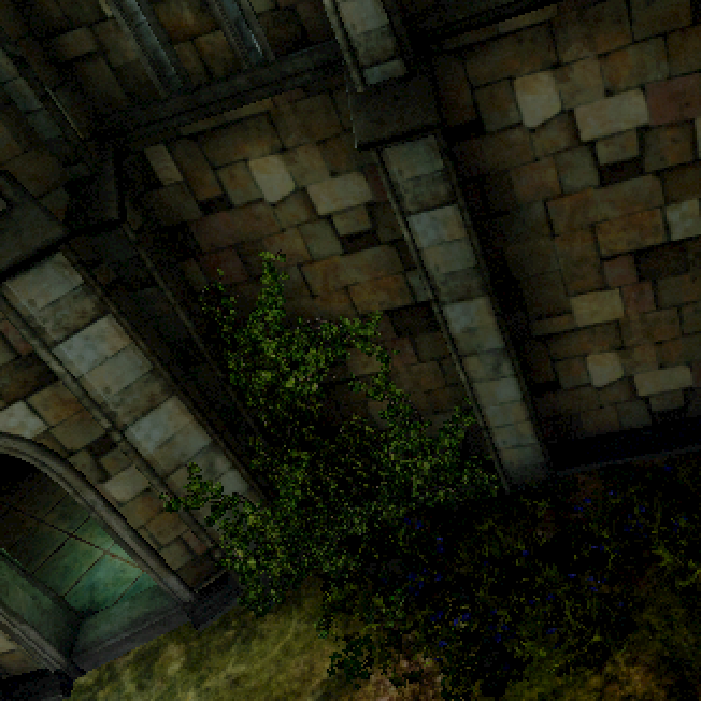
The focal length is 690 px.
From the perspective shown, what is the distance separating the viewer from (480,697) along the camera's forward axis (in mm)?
7259

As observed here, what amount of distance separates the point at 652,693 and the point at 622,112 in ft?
19.4

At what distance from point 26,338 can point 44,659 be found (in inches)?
192

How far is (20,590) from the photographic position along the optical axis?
9.97m

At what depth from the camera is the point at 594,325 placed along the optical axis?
8114 millimetres

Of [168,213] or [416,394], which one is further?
[416,394]

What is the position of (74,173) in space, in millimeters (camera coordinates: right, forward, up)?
(-2874, 8191, 1915)

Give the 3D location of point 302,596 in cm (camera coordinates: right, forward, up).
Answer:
(-56, 951, -333)

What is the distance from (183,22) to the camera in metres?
7.34

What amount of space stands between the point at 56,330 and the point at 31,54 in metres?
2.75

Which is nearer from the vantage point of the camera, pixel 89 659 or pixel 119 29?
pixel 119 29

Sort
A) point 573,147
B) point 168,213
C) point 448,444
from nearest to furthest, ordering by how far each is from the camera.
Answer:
point 573,147 < point 168,213 < point 448,444

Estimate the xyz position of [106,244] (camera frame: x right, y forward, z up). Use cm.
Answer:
(-262, 840, 119)

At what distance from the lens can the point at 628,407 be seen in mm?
8654

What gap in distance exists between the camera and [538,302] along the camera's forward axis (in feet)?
26.6

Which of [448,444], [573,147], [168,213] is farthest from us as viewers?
[448,444]

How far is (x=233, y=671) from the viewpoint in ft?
30.1

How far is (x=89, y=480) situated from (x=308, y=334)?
10.3 feet

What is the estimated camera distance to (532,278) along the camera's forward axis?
26.1 ft

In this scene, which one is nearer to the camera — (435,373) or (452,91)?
(452,91)

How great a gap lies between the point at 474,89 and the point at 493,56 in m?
0.37

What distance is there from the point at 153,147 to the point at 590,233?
16.3 feet

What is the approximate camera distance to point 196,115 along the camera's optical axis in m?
7.78
